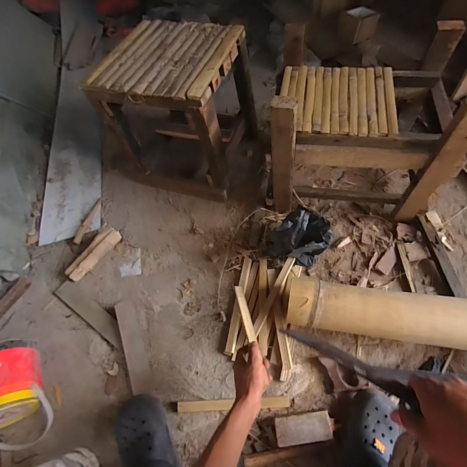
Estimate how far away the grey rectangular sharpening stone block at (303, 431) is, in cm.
63.6
